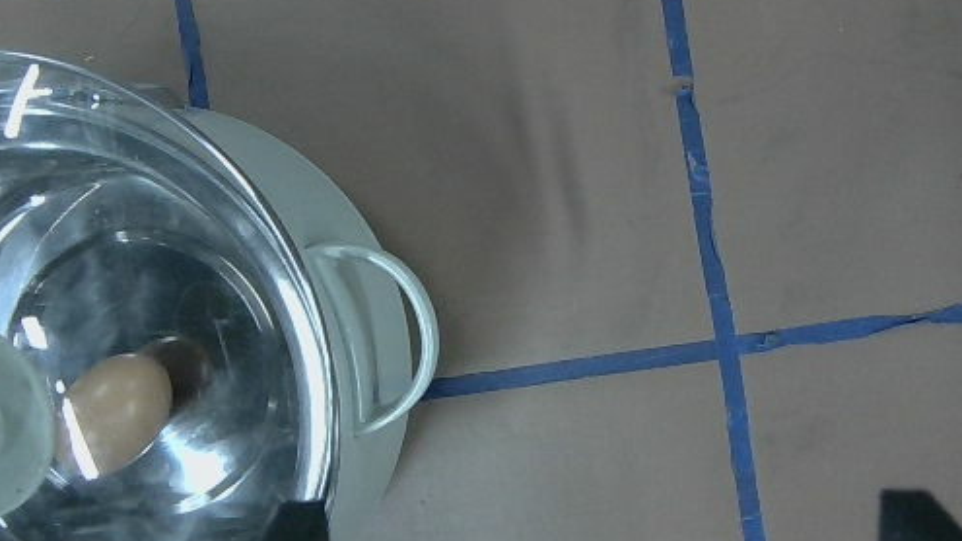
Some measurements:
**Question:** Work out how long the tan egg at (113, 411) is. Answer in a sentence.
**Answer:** Measured end to end, the tan egg at (113, 411) is approximately 6.1 centimetres.

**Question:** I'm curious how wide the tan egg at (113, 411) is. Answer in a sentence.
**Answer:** The span of the tan egg at (113, 411) from edge to edge is 4.1 centimetres.

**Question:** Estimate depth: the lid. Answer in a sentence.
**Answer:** The lid lies at roughly 40.8 centimetres from the camera.

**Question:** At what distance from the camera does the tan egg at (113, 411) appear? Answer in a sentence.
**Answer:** Looking through the camera, the tan egg at (113, 411) is about 38.3 centimetres away.

